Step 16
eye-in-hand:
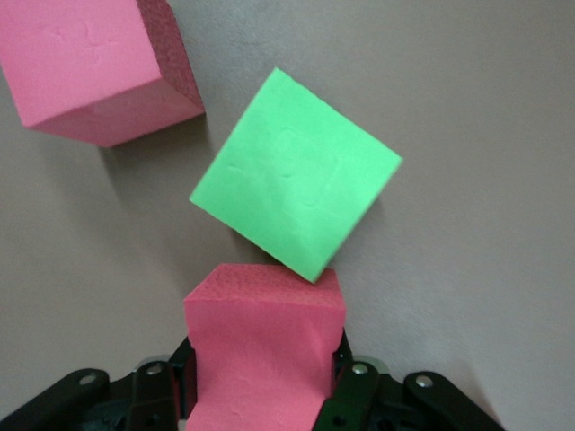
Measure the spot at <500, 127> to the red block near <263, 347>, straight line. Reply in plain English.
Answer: Approximately 17.0 centimeters.
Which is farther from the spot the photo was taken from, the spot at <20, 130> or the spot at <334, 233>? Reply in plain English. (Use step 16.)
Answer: I'd go with the spot at <20, 130>.
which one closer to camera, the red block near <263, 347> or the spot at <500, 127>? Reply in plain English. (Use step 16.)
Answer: It looks like the red block near <263, 347> is nearer.
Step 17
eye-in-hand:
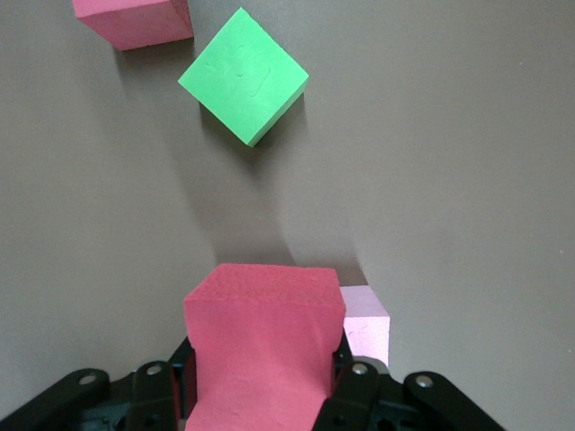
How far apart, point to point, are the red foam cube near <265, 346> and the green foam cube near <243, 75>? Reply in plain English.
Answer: 17.0 centimeters
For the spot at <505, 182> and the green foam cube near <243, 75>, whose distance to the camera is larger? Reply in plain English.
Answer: The spot at <505, 182> is farther.
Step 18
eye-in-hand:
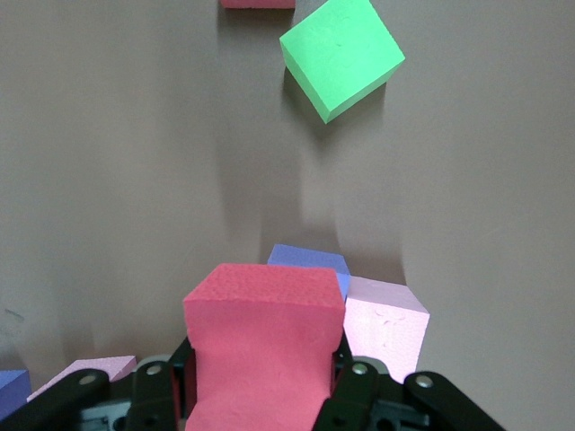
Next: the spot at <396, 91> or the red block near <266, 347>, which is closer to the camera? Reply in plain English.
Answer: That would be the red block near <266, 347>.
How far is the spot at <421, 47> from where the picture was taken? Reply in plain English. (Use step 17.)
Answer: About 28.1 centimeters.
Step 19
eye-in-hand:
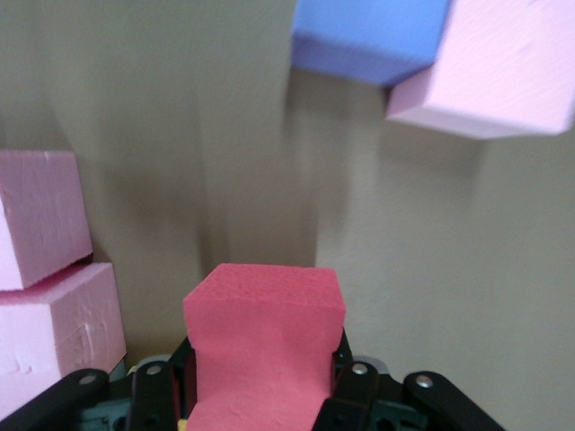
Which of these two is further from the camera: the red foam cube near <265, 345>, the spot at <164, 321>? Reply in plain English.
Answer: The spot at <164, 321>, I'd say.
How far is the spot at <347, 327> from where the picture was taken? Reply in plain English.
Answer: I'd estimate 22.7 centimeters.
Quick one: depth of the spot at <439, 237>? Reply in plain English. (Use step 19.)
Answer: Around 21.5 centimeters.
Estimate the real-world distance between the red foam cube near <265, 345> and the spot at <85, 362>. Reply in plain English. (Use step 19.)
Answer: Roughly 12.2 centimeters in a straight line.
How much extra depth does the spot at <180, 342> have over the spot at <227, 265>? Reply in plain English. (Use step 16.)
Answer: Depth difference is 3.1 centimeters.
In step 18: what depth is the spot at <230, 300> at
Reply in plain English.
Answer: About 12.6 centimeters from the camera.
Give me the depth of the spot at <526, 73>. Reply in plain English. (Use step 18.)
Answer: That's 28.1 centimeters.
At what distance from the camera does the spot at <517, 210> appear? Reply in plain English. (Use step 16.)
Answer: It's about 19.4 centimeters away.
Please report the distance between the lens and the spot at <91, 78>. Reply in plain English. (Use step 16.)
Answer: The camera is 13.3 centimeters from the spot at <91, 78>.
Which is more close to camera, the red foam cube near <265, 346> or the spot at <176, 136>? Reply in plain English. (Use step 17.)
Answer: The closer one is the red foam cube near <265, 346>.
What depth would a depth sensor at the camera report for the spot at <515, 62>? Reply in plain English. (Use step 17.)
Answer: Roughly 28.6 centimeters.
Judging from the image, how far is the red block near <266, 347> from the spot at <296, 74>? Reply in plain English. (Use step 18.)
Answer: approx 21.1 centimeters
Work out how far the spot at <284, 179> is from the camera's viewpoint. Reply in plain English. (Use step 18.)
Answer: The camera is 30.2 centimeters from the spot at <284, 179>.
